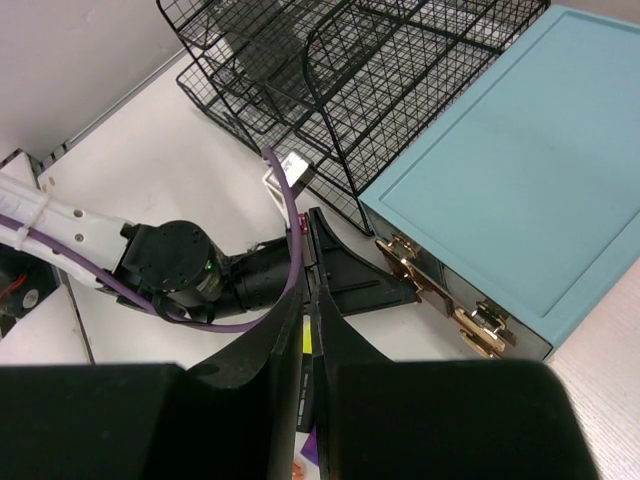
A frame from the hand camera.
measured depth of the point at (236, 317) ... 45.6 centimeters
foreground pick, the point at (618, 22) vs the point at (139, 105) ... The point at (618, 22)
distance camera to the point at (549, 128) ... 27.4 centimeters
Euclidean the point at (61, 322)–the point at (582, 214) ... 62.6 centimeters
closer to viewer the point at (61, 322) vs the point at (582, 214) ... The point at (582, 214)
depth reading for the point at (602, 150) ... 25.5 centimeters
